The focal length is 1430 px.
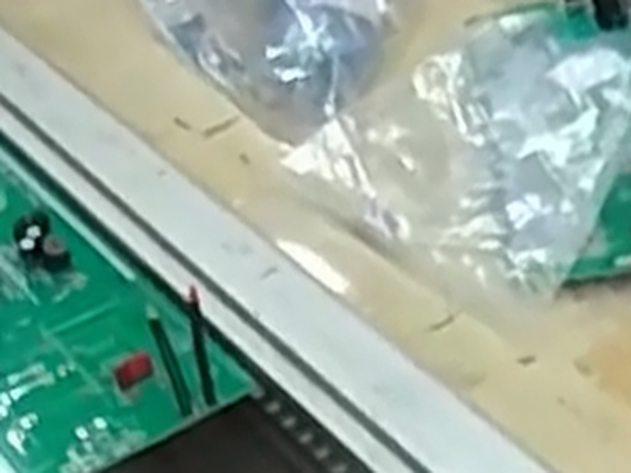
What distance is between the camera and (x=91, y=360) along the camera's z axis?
0.554 metres

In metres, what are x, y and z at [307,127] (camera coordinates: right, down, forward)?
(-0.004, -0.051, 0.671)

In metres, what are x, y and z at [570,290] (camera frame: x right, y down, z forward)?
(0.100, 0.021, 0.583)

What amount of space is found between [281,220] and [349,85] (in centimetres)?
8.3

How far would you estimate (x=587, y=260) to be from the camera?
58.6 centimetres

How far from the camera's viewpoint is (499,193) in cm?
62.3

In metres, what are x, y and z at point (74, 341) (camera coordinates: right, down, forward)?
(-0.096, 0.042, 0.565)

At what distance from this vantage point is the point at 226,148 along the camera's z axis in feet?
2.240

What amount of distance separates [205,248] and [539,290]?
13.6cm

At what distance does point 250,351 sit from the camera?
1.786ft

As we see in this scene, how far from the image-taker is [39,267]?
59.6cm

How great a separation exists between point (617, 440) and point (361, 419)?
0.094 m

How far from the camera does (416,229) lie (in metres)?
0.605

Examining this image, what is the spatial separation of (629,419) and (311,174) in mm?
181

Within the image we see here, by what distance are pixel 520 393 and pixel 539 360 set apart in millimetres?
17

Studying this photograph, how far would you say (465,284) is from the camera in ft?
1.943

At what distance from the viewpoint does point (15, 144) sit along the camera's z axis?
67.5cm
